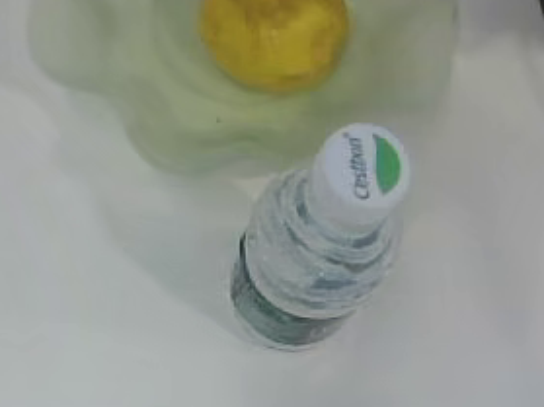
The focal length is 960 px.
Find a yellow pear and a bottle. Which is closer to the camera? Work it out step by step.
Yellow pear: at (275, 24), depth ≈ 45.8 cm
Bottle: at (318, 248), depth ≈ 34.6 cm
Compare the depths: 34.6 < 45.8
Closer to the camera: bottle
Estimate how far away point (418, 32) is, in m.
0.497
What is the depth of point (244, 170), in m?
0.495
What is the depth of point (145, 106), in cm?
47.9
